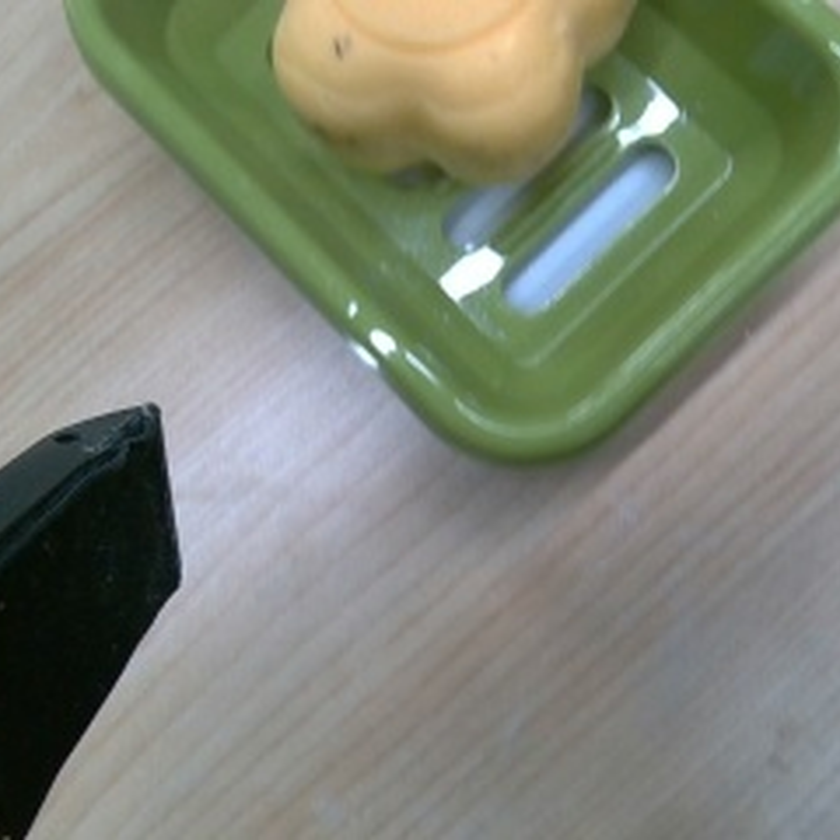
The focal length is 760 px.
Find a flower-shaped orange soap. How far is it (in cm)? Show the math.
Pixel: (425, 78)
Endpoints: (285, 91), (575, 91)
Apparent span = 575 - 285 = 290 px
True span ≈ 4.6 cm
Distance = focal length * true span / apparent span = 760 * 4.6 / 290 = 12.1 cm
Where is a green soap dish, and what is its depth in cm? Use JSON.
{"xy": [526, 299], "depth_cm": 14.9}
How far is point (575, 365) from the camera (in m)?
0.140
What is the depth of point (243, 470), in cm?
16.2
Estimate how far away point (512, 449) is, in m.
0.122
